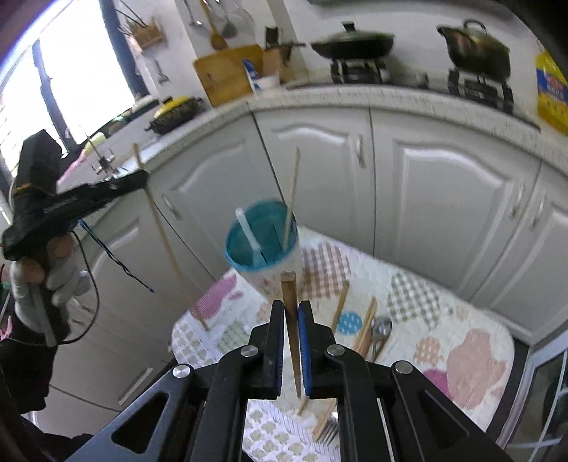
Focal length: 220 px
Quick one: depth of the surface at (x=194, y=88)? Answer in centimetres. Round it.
It's about 84 cm away.
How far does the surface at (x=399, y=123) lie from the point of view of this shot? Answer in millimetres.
Estimated at 400 mm.
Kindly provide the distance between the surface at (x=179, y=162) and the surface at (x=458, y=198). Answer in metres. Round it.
Looks like 0.79 m.
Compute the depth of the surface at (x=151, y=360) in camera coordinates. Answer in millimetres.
Close to 726 mm.
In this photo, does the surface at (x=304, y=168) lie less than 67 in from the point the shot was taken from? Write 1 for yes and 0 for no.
1
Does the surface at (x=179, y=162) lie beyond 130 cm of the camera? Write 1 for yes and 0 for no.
0
